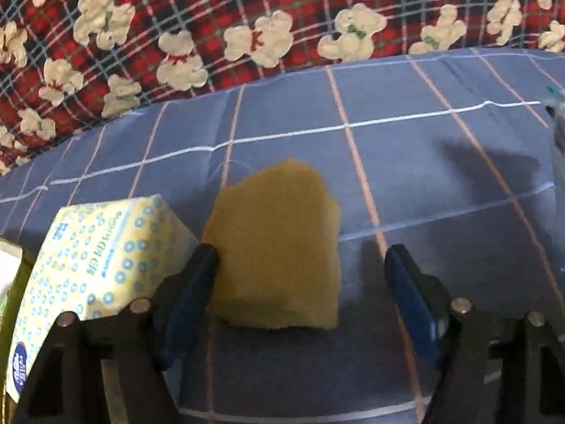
If the robot picked up the blue checked cloth at x=431, y=150, it would carry it to the yellow-white tissue pack by moving it to the left in the frame.
Carrying the yellow sponge to the blue checked cloth at x=431, y=150 means a horizontal move to the right in the frame.
Sliding the yellow-white tissue pack over to the blue checked cloth at x=431, y=150 would move it in the image in this vertical direction: up.
In image terms, the vertical direction the yellow sponge must move to reach the blue checked cloth at x=431, y=150 is up.
the yellow sponge is the destination; in depth from the camera, the blue checked cloth at x=431, y=150 goes closer
the depth move for the blue checked cloth at x=431, y=150 to reach the yellow-white tissue pack, relative to the camera, is closer
